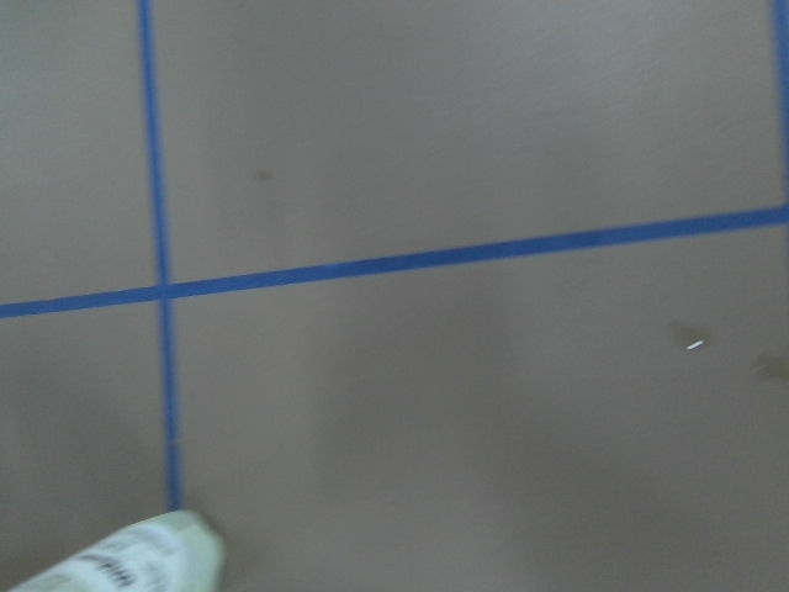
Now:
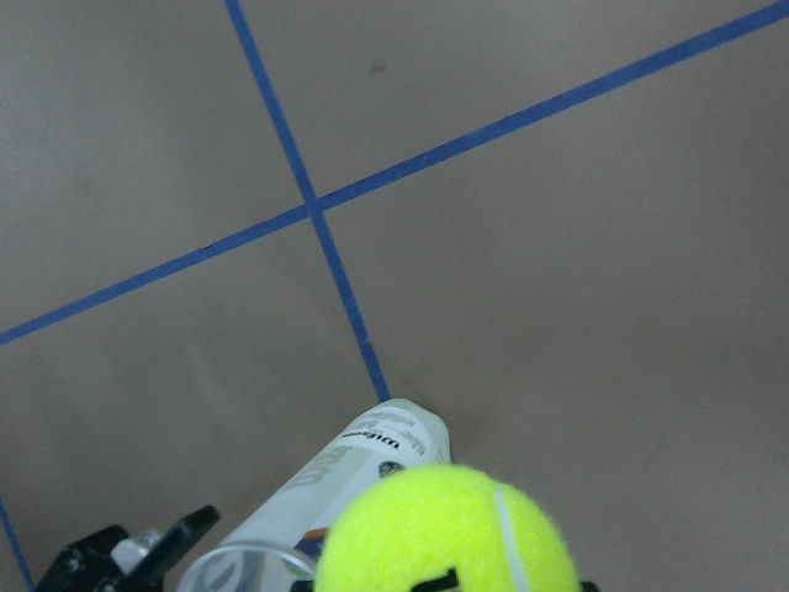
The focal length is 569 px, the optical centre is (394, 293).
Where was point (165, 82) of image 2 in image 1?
[60, 125]
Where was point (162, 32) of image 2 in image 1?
[71, 77]
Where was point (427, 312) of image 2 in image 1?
[241, 431]
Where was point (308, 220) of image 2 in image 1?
[155, 303]
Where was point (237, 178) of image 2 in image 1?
[99, 239]
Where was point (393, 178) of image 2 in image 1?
[246, 287]
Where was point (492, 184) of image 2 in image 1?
[336, 323]
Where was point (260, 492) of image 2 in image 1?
[26, 569]
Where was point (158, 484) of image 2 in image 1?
out of view
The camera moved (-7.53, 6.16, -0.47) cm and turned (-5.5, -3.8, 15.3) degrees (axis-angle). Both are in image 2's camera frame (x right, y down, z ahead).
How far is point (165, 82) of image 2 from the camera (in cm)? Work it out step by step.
In image 1: (60, 125)
Lens distortion: small
With the camera's turn undone = (60, 125) rotated by (5.5, 3.8, -15.3) degrees = (62, 162)
Parallax in x = 62 - 165 = -103 px
Pixels from centre = 62 - 394 = -332 px
Depth = (focal length * move right - pixels from centre * move ahead) / parallax = (569 * (-7.53) - (-332) * (-0.47)) / (-103) = (-4284.57 - 156.04) / (-103) = -4440.61 / (-103) = 43.1 cm
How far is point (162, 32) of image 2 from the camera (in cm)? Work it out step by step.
In image 1: (71, 77)
Lens distortion: small
With the camera's turn undone = (71, 77) rotated by (5.5, 3.8, -15.3) degrees = (57, 112)
Parallax in x = 57 - 162 = -105 px
Pixels from centre = 57 - 394 = -337 px
Depth = (focal length * move right - pixels from centre * move ahead) / parallax = (569 * (-7.53) - (-337) * (-0.47)) / (-105) = (-4284.57 - 158.39) / (-105) = -4442.96 / (-105) = 42.3 cm
